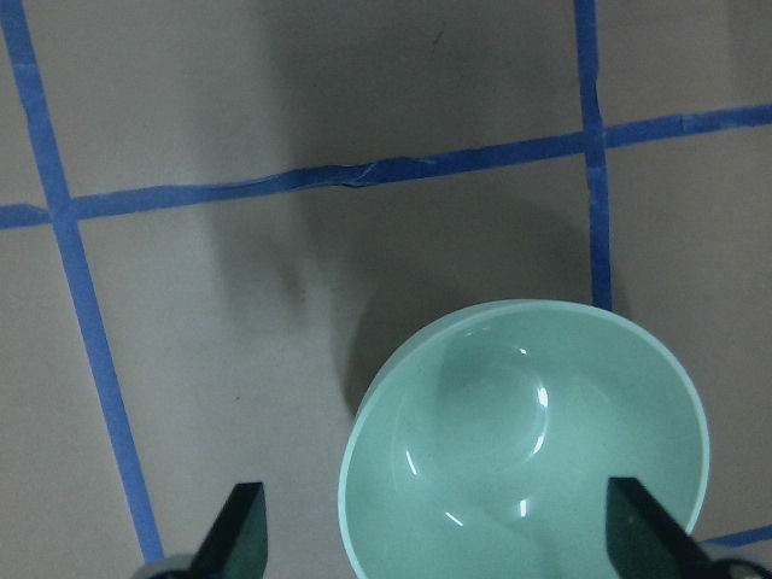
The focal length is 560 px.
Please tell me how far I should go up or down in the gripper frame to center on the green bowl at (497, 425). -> down by 2.1 centimeters
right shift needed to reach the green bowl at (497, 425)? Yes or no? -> yes
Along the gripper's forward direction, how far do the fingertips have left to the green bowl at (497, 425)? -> approximately 11.4 centimeters
